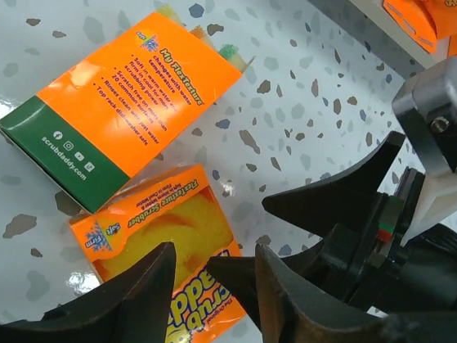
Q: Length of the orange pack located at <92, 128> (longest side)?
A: 12.0 cm
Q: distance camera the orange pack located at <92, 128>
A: 17.5 cm
